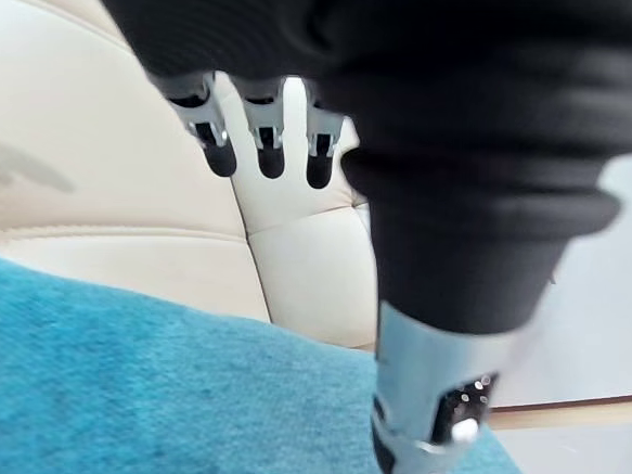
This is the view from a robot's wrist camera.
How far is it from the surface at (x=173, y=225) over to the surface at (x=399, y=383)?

Roughly 31.2 cm.

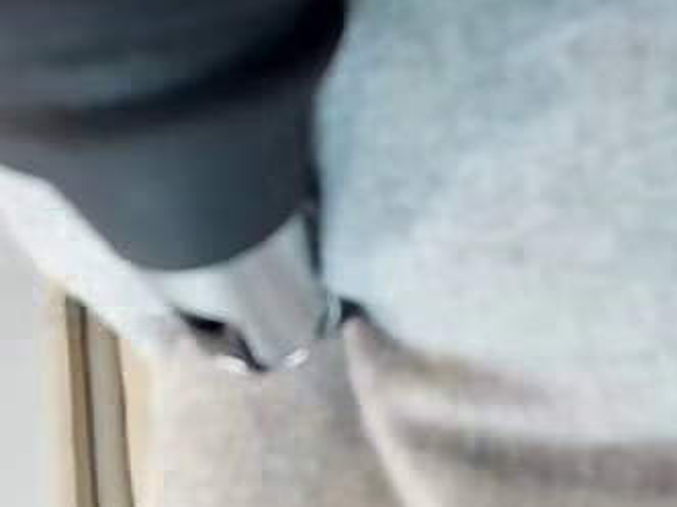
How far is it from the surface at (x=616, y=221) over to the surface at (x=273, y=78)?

Roughly 5.2 cm.

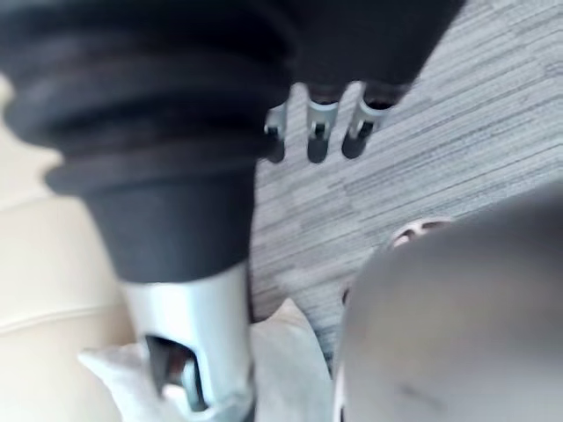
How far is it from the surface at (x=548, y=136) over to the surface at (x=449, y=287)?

Roughly 72.0 cm.

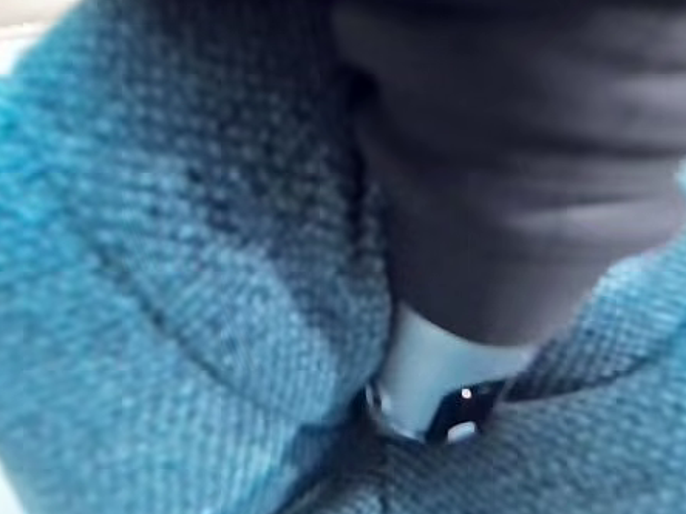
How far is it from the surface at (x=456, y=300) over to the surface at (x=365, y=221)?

Roughly 1.6 cm.

